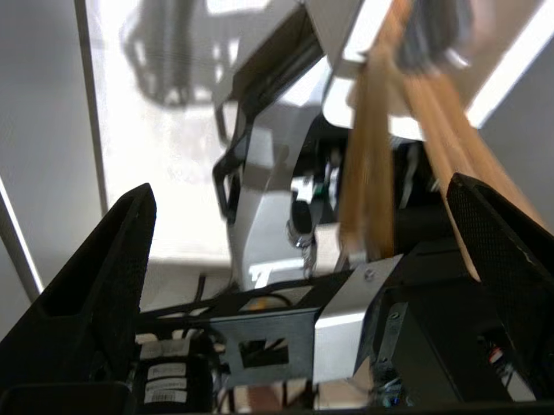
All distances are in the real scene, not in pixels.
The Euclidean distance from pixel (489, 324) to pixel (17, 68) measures 55.0 centimeters.
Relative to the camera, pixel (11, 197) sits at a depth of 40.5 centimeters.
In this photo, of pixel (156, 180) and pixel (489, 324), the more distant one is pixel (156, 180).
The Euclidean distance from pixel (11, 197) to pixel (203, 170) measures 55.5 centimeters.
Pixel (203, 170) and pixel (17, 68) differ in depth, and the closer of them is pixel (17, 68).
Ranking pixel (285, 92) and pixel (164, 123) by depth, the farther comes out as pixel (164, 123).
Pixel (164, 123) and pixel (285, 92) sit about 39.5 centimeters from each other.
